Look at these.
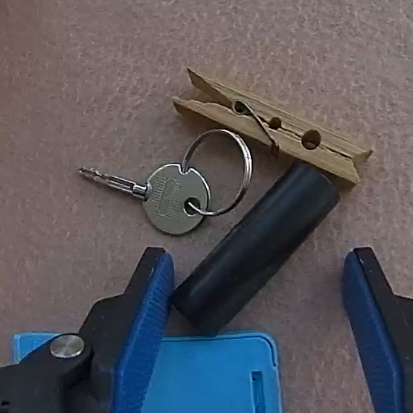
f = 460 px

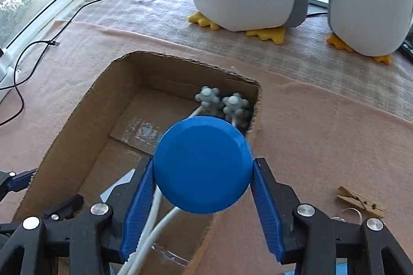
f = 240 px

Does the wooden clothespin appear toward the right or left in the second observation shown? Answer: Right
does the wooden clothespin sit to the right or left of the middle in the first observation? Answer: Right
